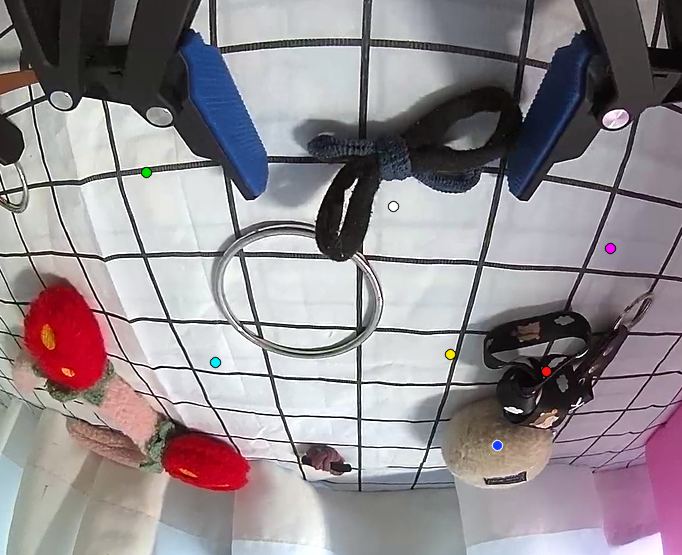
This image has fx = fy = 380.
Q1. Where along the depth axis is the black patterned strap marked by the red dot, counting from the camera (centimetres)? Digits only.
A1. 15.1

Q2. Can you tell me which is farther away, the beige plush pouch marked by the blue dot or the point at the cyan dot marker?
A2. point at the cyan dot marker

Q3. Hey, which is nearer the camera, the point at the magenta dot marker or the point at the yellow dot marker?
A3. point at the magenta dot marker

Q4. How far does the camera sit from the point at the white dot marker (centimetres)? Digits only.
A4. 13.0

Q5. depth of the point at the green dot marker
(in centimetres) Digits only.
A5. 12.8

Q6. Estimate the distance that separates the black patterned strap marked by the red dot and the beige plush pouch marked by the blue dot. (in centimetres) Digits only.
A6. 4.9

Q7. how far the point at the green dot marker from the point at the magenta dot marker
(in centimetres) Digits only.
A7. 18.8

